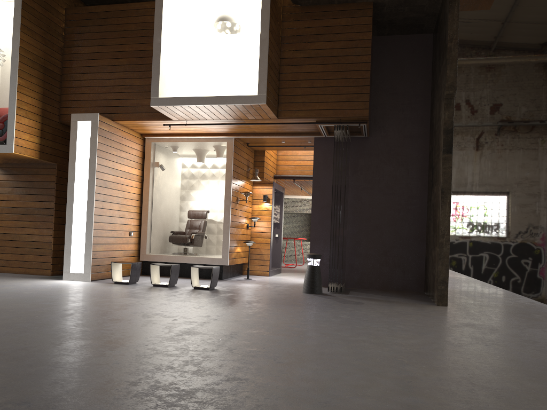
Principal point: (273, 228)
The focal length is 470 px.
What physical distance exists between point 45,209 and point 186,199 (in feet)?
11.3

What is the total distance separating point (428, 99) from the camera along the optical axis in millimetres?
9262

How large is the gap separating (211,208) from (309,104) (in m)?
4.37

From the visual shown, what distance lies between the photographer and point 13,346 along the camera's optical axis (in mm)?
3671

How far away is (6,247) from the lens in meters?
9.56

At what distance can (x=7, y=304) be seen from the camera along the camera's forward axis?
18.7 ft

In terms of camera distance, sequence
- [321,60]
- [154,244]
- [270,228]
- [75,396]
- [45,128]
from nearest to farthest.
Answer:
1. [75,396]
2. [321,60]
3. [45,128]
4. [154,244]
5. [270,228]

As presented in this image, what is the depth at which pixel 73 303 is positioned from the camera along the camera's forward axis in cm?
595

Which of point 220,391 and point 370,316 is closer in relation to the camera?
point 220,391

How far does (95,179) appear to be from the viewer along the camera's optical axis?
28.4 feet

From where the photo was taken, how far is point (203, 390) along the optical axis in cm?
281

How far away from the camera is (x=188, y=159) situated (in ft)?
39.1

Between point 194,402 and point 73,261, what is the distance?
689cm

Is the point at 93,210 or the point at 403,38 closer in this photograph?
the point at 93,210

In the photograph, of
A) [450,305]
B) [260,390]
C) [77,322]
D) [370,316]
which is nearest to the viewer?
[260,390]

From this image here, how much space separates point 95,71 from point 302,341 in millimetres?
7462

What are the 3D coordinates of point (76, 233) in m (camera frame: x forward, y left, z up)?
(8.69, 3.62, -0.09)

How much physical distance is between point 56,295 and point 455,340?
17.1 ft

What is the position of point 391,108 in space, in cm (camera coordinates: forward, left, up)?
(940, -234, 240)

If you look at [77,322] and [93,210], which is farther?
[93,210]

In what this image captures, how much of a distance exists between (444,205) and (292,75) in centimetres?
349

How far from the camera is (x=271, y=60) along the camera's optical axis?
25.6ft

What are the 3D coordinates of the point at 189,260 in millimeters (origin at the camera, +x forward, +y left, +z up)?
(10062, 1789, -673)
